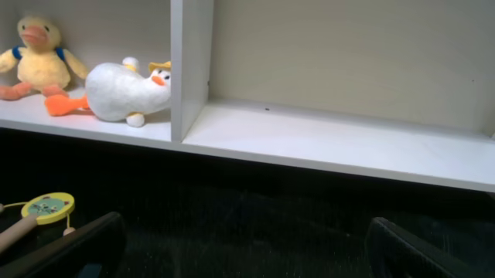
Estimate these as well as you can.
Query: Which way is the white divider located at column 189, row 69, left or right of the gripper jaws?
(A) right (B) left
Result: B
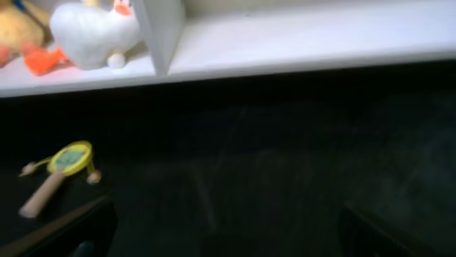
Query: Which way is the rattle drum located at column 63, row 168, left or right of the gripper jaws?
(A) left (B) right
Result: A
